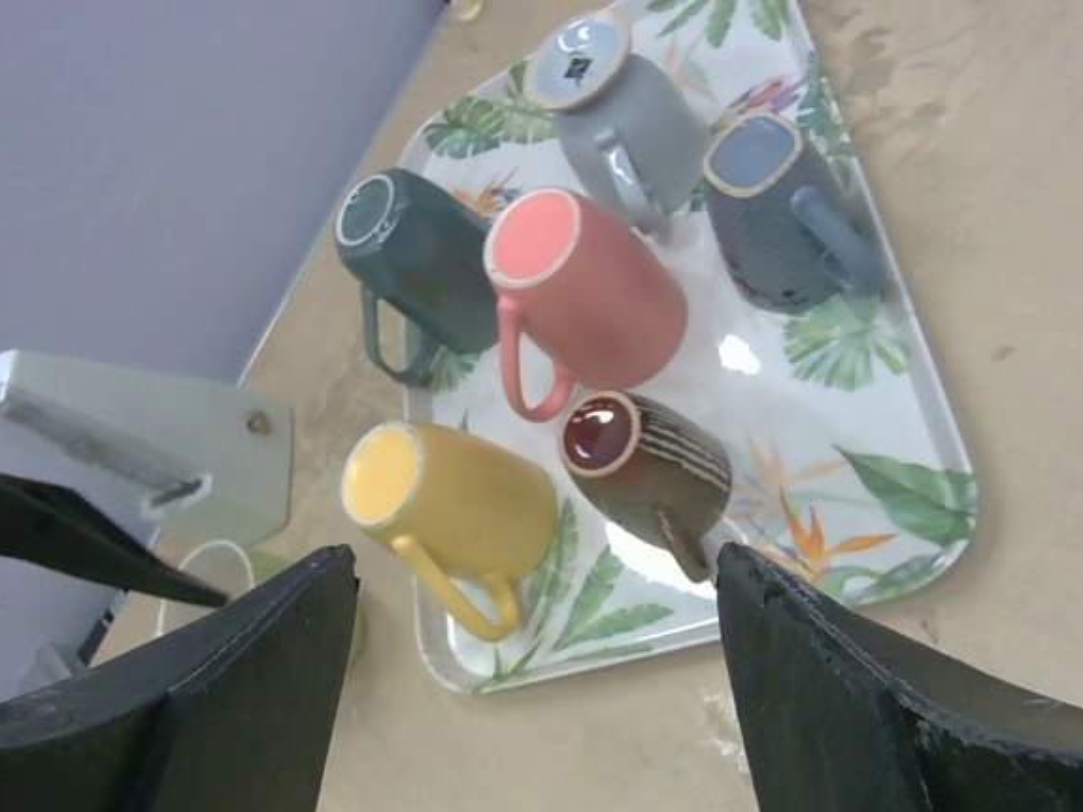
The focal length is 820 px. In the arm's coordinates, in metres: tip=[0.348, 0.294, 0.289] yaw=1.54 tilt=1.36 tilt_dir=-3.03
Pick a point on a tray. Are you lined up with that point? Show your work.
Tray: at (583, 601)
Where the gripper would land, going straight down: (864, 783)
Error right in the picture ≈ -0.127 m
Error up in the picture ≈ 0.101 m
Picture right, in the arm's axes = (cos(yaw), sin(yaw)) = (cos(1.54), sin(1.54)) = (0.031, 1.000)
Picture up, in the arm's axes = (-sin(yaw), cos(yaw)) = (-1.000, 0.031)
Move = error right × picture right + error up × picture up = -0.127 × (0.031, 1.000) + 0.101 × (-1.000, 0.031) = (-0.105, -0.124) m
Target = tip + move = (0.348, 0.294) + (-0.105, -0.124) = (0.243, 0.170) m
Length of the move = √((-0.105)² + (-0.124)²) = 0.162 m
Lined up (within 0.02 m)? 0.162 ≥ 0.02, so no
